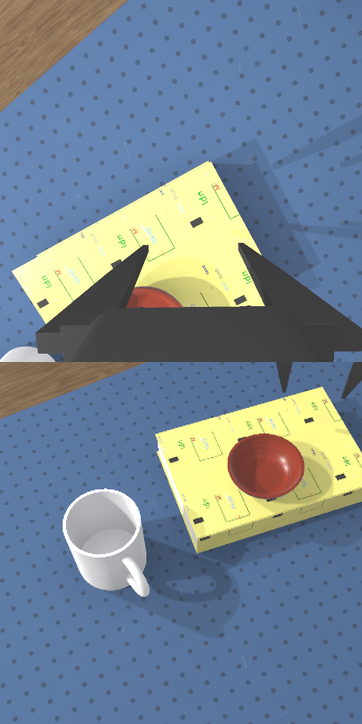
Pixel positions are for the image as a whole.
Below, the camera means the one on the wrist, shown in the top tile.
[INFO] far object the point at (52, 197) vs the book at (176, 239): the point at (52, 197)
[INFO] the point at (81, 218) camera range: 246 mm
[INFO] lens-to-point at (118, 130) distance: 233 mm
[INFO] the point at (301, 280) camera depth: 241 mm
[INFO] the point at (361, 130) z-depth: 221 mm
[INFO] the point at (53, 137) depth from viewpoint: 238 mm
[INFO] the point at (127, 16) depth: 221 mm
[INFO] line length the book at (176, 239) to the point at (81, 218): 114 mm
